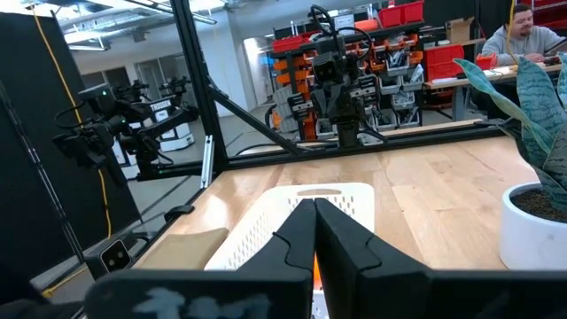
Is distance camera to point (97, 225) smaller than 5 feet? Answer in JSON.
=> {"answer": false}
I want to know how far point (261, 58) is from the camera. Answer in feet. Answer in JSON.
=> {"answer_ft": 14.7}
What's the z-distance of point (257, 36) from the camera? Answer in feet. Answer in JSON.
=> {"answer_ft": 14.4}
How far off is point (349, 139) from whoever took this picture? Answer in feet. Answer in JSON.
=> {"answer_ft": 2.4}
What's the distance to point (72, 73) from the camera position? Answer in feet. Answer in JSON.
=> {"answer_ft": 6.4}
